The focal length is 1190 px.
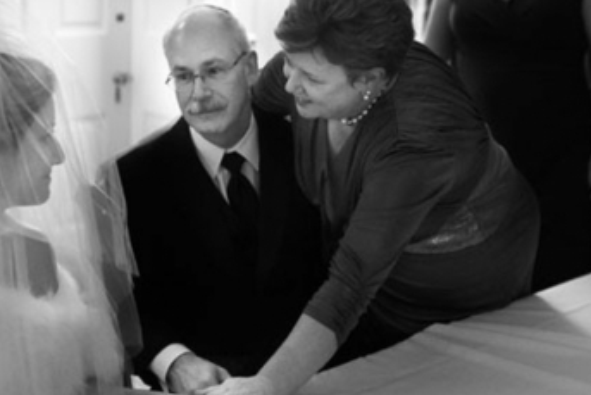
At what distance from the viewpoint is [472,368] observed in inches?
79.0

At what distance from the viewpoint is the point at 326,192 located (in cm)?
227

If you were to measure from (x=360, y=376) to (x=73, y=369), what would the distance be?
1.54 feet

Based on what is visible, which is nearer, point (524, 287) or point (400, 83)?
point (400, 83)

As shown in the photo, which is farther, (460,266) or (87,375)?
(460,266)

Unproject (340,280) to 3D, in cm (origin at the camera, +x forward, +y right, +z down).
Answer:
(194, 7, 13)

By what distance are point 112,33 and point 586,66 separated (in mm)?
2345

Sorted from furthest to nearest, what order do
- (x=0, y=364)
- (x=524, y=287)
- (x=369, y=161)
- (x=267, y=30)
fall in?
1. (x=267, y=30)
2. (x=524, y=287)
3. (x=369, y=161)
4. (x=0, y=364)

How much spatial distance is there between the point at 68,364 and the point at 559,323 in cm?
97

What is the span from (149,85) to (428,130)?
3.64m

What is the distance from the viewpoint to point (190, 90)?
2.19 metres

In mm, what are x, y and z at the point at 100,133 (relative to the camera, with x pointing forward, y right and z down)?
(2124, -349, -114)

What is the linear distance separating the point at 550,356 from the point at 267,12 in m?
3.57

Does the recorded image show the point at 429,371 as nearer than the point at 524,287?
Yes

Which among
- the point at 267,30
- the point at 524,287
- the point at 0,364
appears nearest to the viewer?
the point at 0,364

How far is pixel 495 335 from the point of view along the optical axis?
218cm

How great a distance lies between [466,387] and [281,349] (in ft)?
1.01

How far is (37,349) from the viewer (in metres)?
1.78

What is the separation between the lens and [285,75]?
235 centimetres

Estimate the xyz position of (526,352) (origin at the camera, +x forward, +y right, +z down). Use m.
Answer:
(2.10, 0.40, 0.27)

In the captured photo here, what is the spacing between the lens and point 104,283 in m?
2.02

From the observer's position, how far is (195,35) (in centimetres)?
216

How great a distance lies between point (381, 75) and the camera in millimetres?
2071
